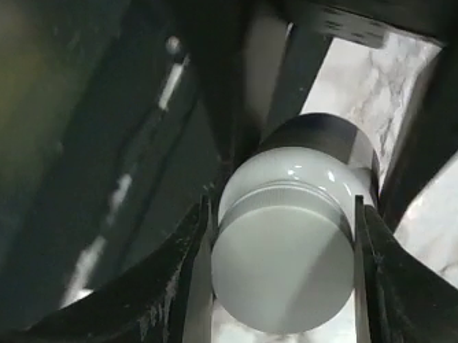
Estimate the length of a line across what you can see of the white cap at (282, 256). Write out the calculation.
Real size ~ 4.1 cm
Edges: (282, 183), (282, 332)
Size in the image = 332 - 183 = 149 px
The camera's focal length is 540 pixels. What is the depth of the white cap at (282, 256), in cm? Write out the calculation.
Distance = focal length * real size / size in the image = 540 * 4.1 / 149 = 14.9 cm
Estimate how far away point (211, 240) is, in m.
0.133
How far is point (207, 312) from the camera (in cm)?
11.2
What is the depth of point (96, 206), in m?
0.408
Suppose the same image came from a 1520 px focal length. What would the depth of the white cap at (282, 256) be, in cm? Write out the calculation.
Distance = focal length * real size / size in the image = 1520 * 4.1 / 149 = 41.8 cm
